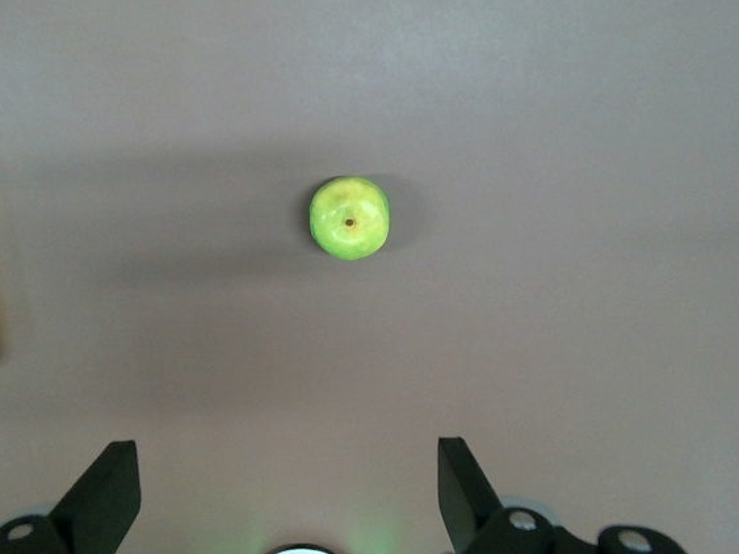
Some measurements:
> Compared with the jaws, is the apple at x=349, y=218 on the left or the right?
Should be right.
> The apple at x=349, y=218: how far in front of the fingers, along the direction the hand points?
12.7 inches.
